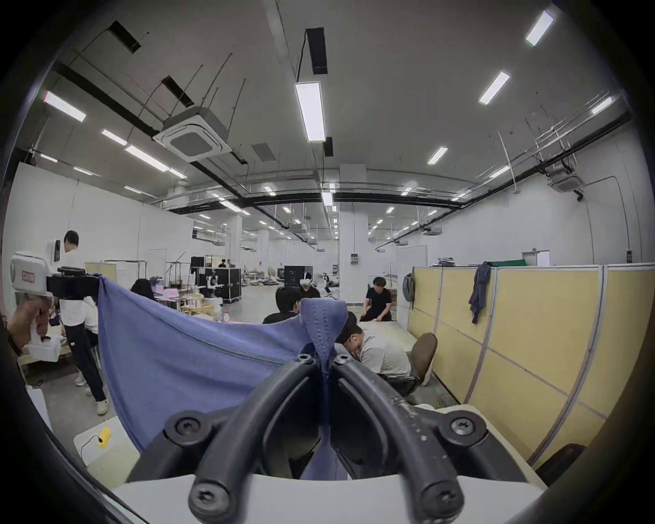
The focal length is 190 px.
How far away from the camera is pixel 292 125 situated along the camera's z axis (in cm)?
433.1

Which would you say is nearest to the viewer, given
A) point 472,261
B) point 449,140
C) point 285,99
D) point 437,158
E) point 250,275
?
point 285,99

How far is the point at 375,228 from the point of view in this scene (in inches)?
306.96

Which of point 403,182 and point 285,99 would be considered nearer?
point 285,99

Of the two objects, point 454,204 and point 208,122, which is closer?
point 208,122

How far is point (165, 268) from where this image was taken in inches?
163.75

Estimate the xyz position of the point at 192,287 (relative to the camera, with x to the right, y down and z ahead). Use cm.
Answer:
(-371.2, 67.5, 443.5)

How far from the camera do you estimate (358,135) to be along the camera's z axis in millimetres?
4924

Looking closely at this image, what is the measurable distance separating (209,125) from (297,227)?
19.547 feet

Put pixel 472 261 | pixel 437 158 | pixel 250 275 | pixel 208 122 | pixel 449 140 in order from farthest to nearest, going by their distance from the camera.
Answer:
pixel 250 275 > pixel 472 261 > pixel 437 158 > pixel 449 140 > pixel 208 122

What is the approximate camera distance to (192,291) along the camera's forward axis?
439.6 cm

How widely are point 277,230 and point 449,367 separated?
7762 millimetres

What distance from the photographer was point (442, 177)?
6653mm

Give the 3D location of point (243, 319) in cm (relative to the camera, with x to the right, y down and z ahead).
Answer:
(-225.5, 149.8, 469.2)

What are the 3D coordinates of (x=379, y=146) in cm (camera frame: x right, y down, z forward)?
(164.3, -373.0, 536.5)

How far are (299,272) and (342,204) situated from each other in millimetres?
3272

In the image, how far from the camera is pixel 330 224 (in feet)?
24.500

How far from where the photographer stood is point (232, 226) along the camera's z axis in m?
7.347

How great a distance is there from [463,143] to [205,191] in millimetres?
9099

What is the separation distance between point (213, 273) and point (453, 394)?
23.141 ft

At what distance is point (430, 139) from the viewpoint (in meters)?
4.546

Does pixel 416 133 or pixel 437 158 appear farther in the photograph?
pixel 437 158

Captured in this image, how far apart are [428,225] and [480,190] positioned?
9.986 feet
